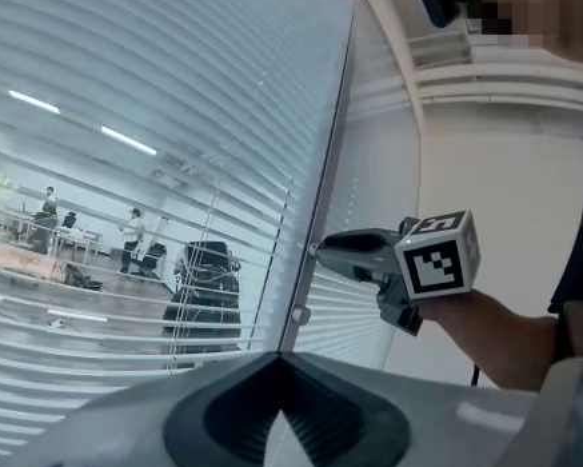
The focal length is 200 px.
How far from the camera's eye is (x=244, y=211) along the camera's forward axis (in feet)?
0.862

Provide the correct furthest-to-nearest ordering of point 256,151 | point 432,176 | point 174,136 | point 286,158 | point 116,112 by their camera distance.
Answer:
1. point 432,176
2. point 286,158
3. point 256,151
4. point 174,136
5. point 116,112

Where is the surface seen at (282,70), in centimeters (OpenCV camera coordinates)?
(-1.2, -27.9, 29.6)

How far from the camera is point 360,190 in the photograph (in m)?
0.537

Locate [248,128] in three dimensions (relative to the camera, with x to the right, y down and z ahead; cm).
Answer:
(-5.6, -14.5, 25.9)

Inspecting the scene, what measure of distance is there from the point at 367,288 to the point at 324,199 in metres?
0.415

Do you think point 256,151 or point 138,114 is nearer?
point 138,114

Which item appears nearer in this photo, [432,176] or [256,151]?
[256,151]

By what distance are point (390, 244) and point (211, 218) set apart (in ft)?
0.772

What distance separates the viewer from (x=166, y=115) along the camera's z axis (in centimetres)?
17.8

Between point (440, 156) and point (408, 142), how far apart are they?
68.3cm

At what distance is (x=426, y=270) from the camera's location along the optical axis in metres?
0.177

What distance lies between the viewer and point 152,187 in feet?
0.578

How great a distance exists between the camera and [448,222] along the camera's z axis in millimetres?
184

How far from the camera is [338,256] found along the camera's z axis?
27.3 centimetres

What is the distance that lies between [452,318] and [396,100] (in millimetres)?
1054

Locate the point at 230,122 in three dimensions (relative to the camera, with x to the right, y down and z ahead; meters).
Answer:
(-0.076, -0.145, 0.237)

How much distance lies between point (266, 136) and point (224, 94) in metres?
0.082

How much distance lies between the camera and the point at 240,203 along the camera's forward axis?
257 millimetres

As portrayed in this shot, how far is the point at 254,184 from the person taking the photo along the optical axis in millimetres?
272

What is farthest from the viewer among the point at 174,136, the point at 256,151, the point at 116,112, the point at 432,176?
the point at 432,176

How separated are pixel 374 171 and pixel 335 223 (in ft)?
0.967

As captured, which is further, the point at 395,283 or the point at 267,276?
the point at 267,276
